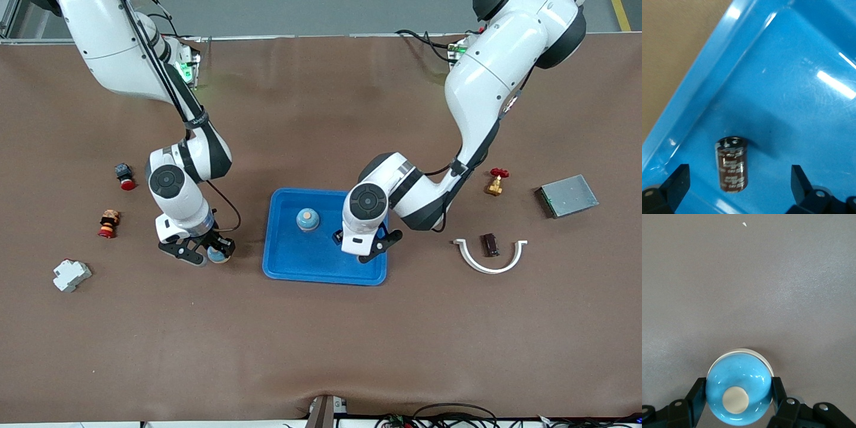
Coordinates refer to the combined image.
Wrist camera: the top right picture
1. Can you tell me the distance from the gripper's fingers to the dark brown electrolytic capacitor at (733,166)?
20 millimeters.
